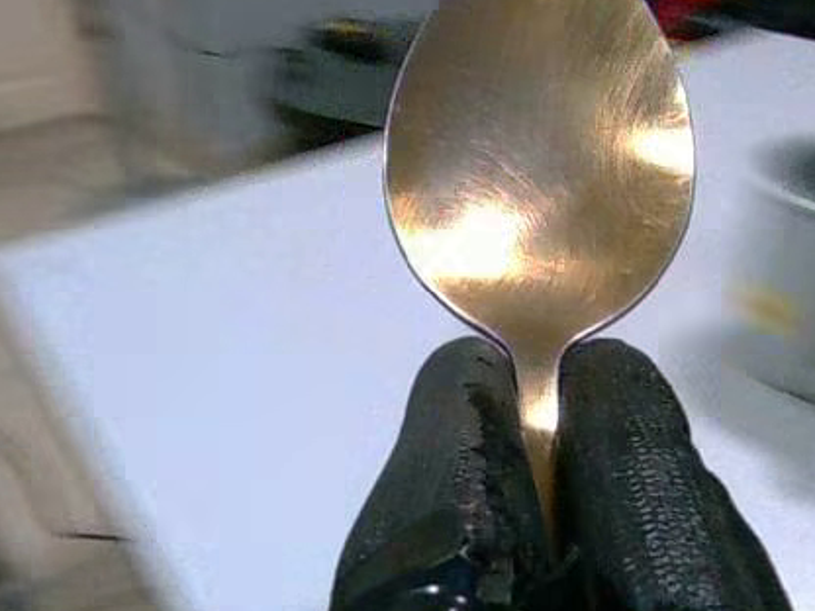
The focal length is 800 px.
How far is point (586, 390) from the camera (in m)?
0.087
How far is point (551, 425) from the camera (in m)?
0.103
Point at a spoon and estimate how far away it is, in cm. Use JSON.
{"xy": [537, 181], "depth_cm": 11.6}
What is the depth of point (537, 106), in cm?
11.7
